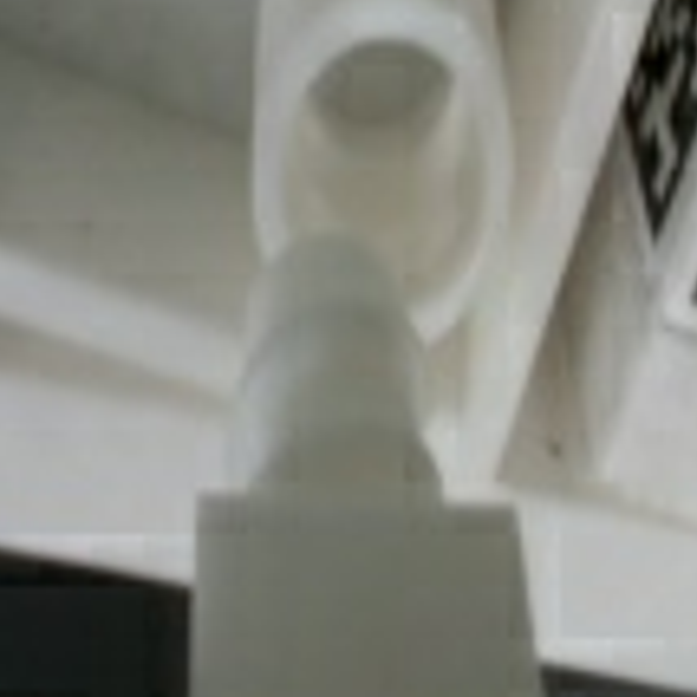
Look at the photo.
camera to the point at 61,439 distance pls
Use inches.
About 5.8 inches.
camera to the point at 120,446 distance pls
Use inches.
About 5.8 inches.
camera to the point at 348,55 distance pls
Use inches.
About 5.8 inches.
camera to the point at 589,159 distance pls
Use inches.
About 5.1 inches.
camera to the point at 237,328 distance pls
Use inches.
About 5.6 inches.
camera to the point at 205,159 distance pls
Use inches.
About 6.0 inches.
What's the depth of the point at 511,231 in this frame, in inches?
About 5.5 inches.
